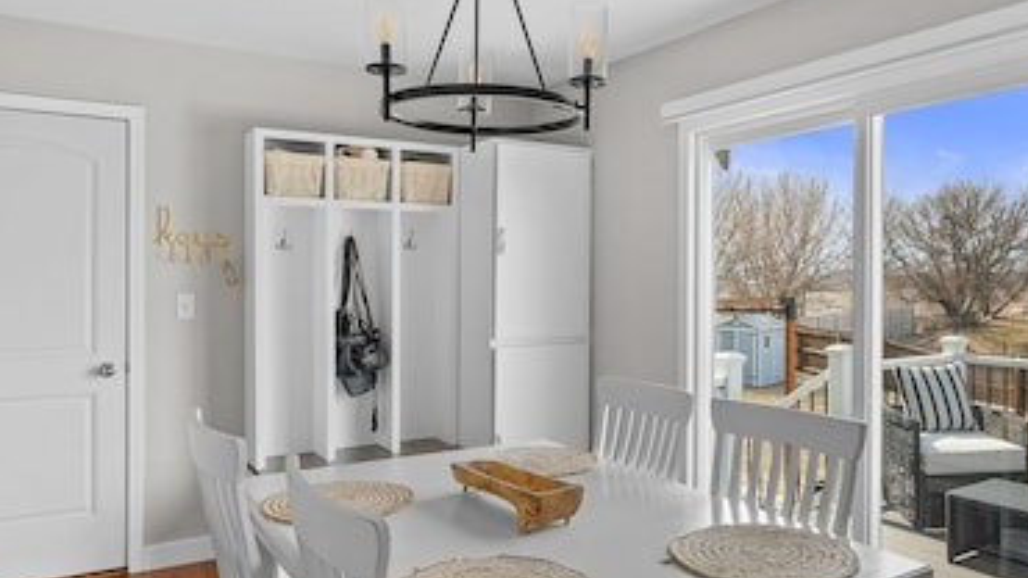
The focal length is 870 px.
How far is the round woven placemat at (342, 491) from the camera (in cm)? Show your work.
Endpoints: (258, 507), (412, 492)
Actual size: about 37.9 cm
Size in pixels = sqrt((412 - 258)^2 + (507 - 492)^2) = 155 px
Depth = focal length * actual size / size in pixels = 870 * 37.9 / 155 = 212.7 cm
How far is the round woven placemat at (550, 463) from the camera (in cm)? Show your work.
Endpoints: (491, 457), (596, 464)
Actual size: about 30.3 cm
Size in pixels = sqrt((596 - 491)^2 + (464 - 457)^2) = 105 px
Depth = focal length * actual size / size in pixels = 870 * 30.3 / 105 = 251.1 cm
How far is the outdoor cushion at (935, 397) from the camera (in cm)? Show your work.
Endpoints: (899, 398), (970, 398)
Actual size: about 23.3 cm
Size in pixels = 970 - 899 = 71 px
Depth = focal length * actual size / size in pixels = 870 * 23.3 / 71 = 285.5 cm
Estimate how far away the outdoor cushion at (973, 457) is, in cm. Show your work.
Endpoints: (920, 455), (1027, 452)
Actual size: about 34.0 cm
Size in pixels = sqrt((1027 - 920)^2 + (455 - 452)^2) = 107 px
Depth = focal length * actual size / size in pixels = 870 * 34.0 / 107 = 276.4 cm
